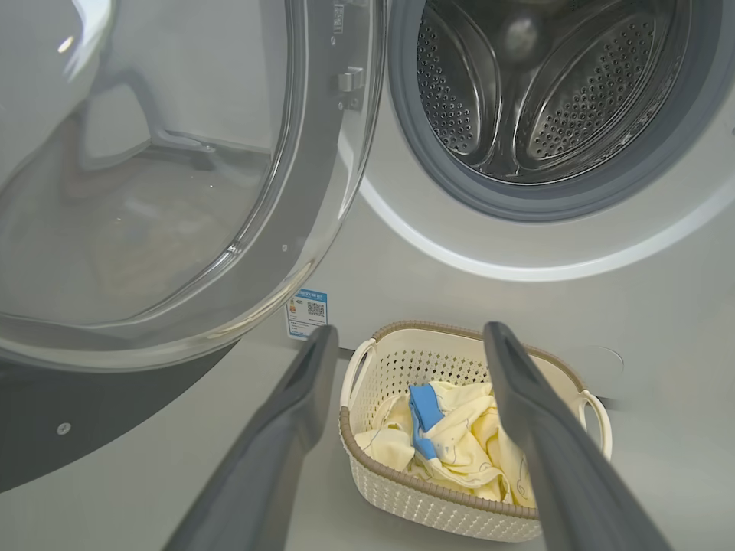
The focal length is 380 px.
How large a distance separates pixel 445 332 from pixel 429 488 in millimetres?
214

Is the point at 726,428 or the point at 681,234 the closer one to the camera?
the point at 681,234

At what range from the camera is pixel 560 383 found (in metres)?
0.453

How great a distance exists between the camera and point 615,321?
458 mm

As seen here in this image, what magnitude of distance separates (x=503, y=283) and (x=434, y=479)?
0.775 ft

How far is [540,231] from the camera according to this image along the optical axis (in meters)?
0.426

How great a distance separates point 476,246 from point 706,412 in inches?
20.23

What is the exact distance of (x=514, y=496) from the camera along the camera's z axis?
38.6cm

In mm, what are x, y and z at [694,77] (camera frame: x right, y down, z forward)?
(294, -179, 303)

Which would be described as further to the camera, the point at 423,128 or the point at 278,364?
the point at 278,364

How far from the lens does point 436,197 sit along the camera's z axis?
0.427 m

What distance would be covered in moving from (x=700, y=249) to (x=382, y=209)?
0.354 m

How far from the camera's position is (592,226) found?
0.407 meters

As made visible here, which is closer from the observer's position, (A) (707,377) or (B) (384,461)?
(B) (384,461)

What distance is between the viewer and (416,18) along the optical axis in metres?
0.323

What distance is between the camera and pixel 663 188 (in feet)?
1.190

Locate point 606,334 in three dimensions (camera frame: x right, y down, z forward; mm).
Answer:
(317, 78, 475)

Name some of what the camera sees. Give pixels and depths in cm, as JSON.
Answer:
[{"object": "basket", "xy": [442, 502], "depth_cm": 32.6}]
